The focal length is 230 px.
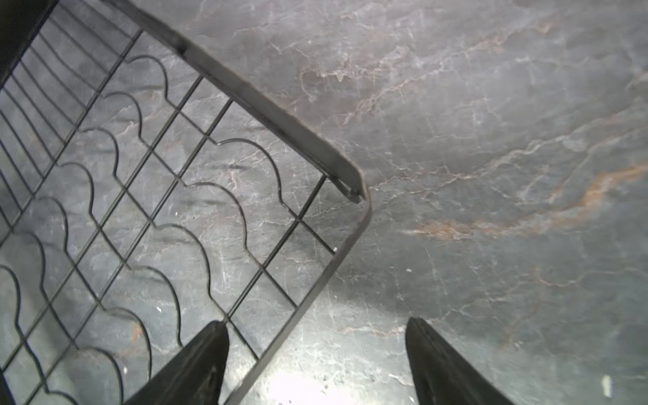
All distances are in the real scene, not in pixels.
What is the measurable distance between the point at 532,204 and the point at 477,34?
4.18 inches

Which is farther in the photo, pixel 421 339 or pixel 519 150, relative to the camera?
pixel 519 150

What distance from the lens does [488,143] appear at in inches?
5.36

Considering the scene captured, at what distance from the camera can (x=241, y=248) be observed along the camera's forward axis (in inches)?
6.59

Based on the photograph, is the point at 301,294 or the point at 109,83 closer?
the point at 301,294

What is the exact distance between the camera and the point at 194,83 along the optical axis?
204 millimetres

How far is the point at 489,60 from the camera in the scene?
14.3 centimetres

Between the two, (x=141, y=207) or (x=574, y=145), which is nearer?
(x=574, y=145)

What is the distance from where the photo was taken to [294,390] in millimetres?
144

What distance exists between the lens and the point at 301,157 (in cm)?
16.6

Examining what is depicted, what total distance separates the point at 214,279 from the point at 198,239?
3.3cm

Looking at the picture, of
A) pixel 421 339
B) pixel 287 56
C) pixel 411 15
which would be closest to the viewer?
pixel 421 339

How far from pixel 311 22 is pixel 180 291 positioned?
0.225 metres

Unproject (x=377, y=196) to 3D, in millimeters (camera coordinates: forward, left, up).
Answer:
(149, -40, 3)

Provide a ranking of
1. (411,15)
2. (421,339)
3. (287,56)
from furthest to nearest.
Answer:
(287,56)
(411,15)
(421,339)

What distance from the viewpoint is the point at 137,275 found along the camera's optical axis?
0.616 feet

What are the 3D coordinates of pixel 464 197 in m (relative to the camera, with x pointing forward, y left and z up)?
(0.135, -0.088, 0.002)

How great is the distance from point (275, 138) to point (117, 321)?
0.628 feet

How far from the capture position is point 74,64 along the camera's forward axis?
0.831 feet

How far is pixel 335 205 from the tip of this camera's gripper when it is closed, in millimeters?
78

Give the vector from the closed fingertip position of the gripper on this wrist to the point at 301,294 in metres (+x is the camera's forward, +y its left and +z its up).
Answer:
(0.057, 0.009, -0.008)

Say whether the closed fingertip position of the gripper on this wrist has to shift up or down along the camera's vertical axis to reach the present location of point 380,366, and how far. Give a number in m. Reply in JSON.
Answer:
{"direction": "down", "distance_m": 0.040}

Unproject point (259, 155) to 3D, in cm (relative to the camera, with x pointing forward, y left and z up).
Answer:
(17.5, 4.4, 3.4)

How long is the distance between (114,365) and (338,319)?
187mm

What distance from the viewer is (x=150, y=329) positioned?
0.582 feet

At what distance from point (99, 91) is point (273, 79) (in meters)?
0.195

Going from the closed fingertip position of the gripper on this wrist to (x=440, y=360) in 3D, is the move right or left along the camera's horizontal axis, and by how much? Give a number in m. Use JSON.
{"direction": "right", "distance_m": 0.039}
